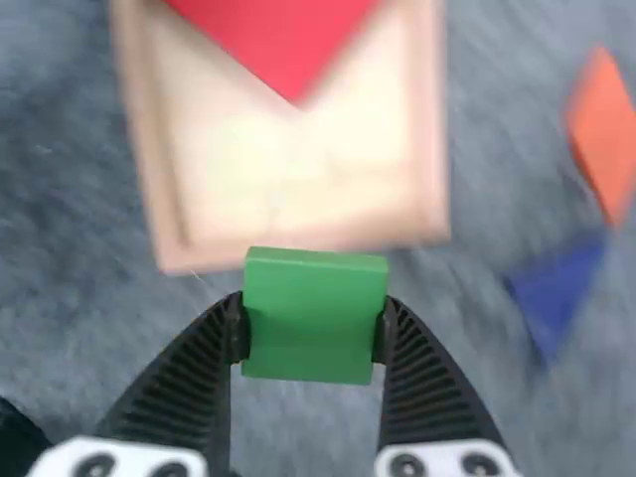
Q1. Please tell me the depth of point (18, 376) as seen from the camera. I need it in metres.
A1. 0.206 m

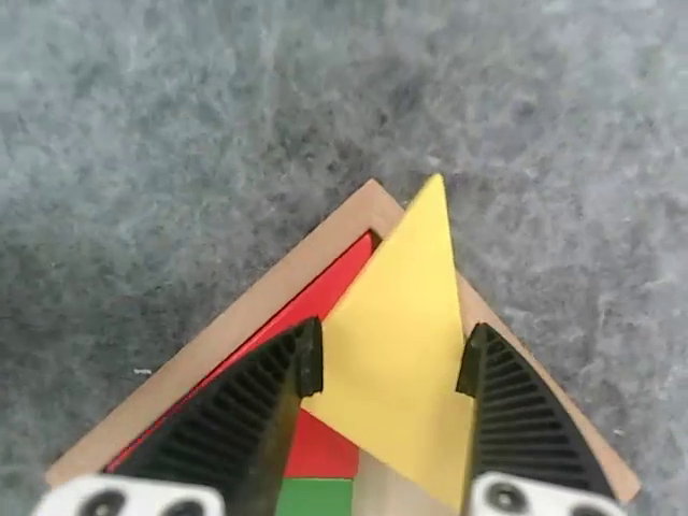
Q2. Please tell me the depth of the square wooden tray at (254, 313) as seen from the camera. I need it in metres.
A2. 0.138 m

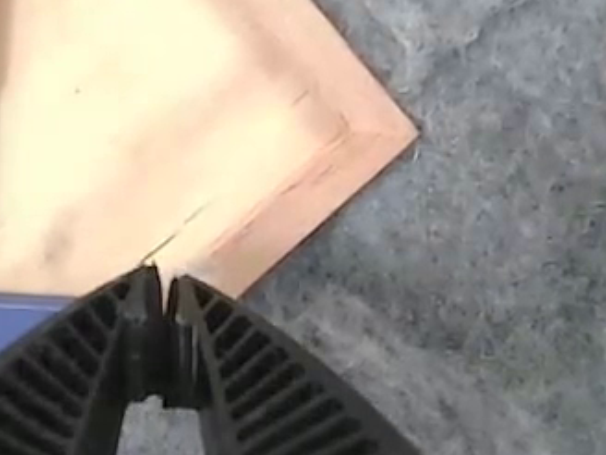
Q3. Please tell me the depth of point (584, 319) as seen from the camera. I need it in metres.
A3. 0.189 m

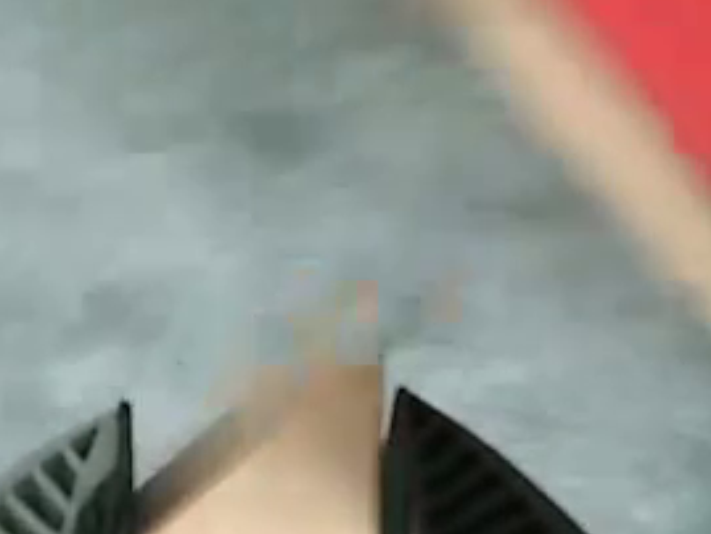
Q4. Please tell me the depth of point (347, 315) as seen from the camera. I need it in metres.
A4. 0.191 m

